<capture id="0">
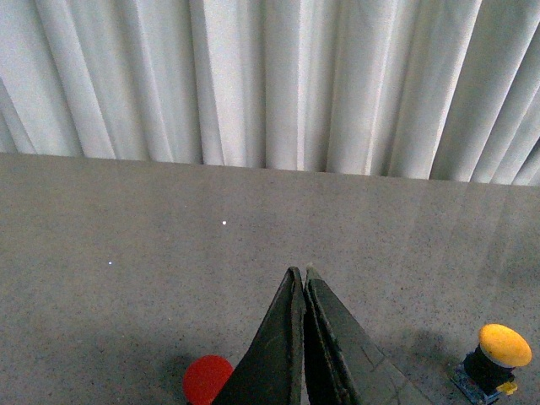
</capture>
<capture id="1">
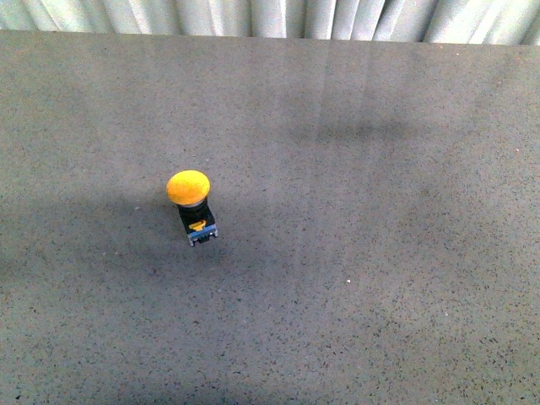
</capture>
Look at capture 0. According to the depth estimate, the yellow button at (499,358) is 0.268 meters from the camera.
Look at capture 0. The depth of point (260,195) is 0.620 meters.
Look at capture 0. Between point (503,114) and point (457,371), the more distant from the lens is point (503,114).
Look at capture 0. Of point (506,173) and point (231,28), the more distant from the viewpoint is point (506,173).
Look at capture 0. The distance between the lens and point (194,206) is 0.588 meters.
